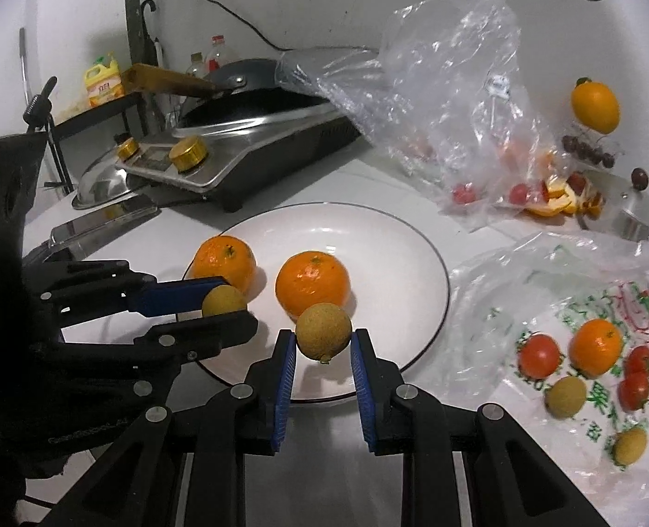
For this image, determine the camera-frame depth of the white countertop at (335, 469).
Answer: 11.2 cm
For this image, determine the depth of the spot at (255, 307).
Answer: 19.0 cm
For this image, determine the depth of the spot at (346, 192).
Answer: 33.6 cm
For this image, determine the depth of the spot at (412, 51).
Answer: 22.4 cm
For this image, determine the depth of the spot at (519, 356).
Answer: 14.1 cm
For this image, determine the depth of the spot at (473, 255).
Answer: 23.1 cm
